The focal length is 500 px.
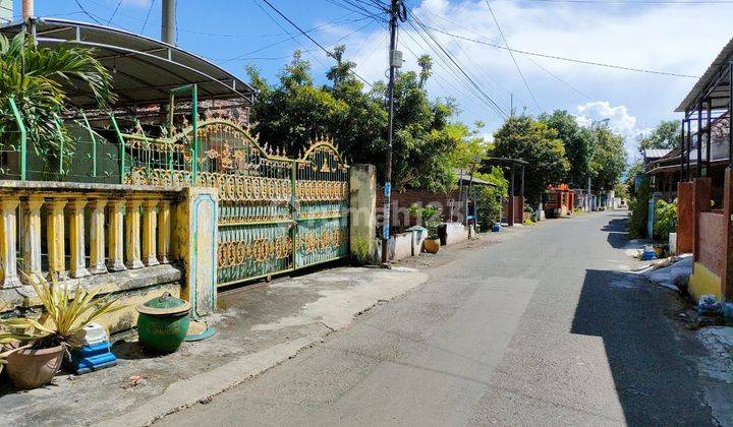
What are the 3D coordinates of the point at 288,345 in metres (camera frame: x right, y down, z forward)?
(-0.90, 1.53, 5.77)

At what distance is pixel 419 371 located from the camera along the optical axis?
491 cm

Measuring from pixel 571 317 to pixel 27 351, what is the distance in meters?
6.48

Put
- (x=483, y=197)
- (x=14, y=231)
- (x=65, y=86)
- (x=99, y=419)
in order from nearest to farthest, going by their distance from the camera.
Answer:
1. (x=99, y=419)
2. (x=14, y=231)
3. (x=65, y=86)
4. (x=483, y=197)

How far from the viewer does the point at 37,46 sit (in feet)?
20.2

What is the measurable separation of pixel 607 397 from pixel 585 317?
3.03m

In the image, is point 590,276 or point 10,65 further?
point 590,276

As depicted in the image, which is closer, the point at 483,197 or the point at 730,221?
the point at 730,221

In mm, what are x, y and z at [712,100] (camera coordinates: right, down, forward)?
(6688, -2196, 9609)

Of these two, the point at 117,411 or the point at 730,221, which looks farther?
the point at 730,221

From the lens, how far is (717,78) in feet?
26.9

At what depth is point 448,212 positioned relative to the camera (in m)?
21.1

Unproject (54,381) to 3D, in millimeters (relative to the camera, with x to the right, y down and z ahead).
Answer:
(-2705, 1460, 4305)

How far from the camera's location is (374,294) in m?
8.62

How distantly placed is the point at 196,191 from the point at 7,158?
234 cm

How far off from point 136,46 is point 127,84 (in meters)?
2.28

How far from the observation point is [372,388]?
4.47 m

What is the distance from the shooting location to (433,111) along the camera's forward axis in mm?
14375

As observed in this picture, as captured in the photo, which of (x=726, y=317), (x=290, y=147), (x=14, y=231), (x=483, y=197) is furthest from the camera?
(x=483, y=197)

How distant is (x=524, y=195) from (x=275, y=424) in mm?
31900

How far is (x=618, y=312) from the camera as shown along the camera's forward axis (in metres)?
7.52

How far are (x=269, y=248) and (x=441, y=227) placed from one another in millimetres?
9167

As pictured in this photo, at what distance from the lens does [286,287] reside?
8664 millimetres
